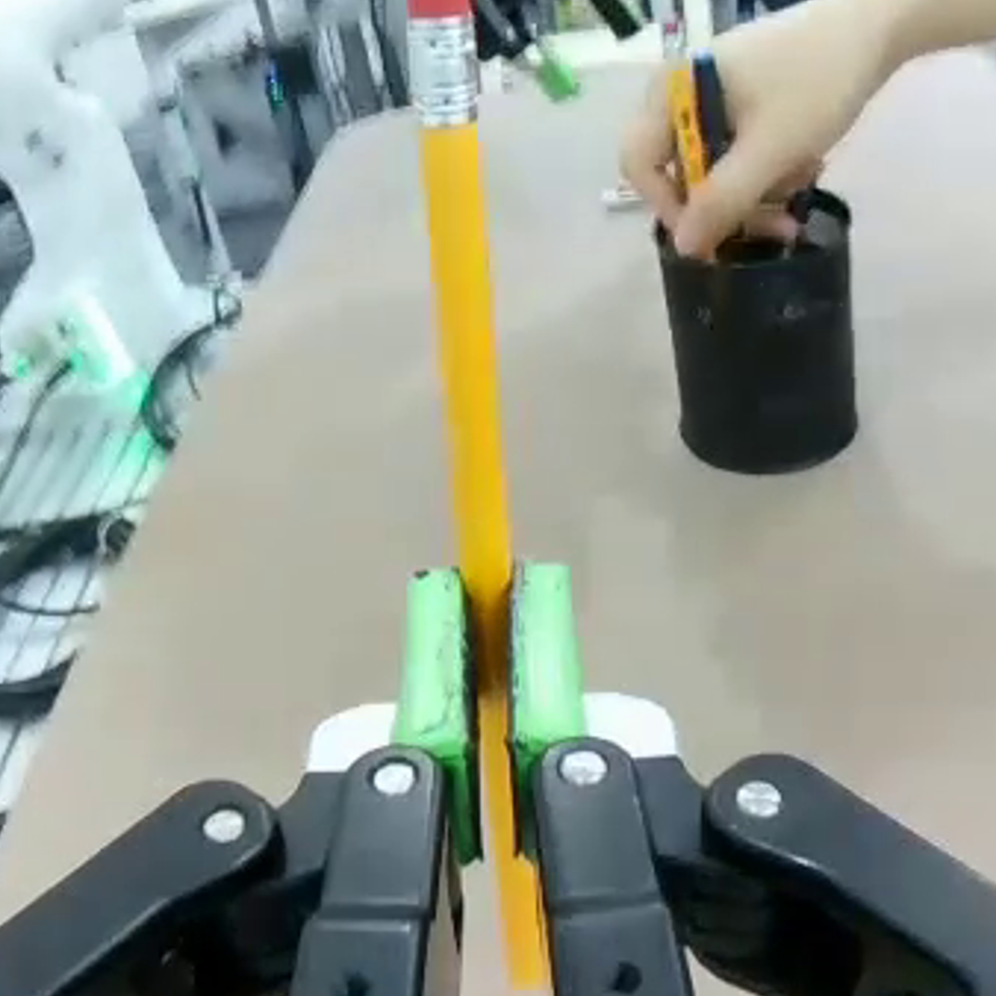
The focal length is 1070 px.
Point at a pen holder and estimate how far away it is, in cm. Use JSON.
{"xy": [755, 316], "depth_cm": 40.0}
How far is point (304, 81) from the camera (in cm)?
256.5
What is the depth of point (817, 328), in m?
0.406
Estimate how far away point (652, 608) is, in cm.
38.6
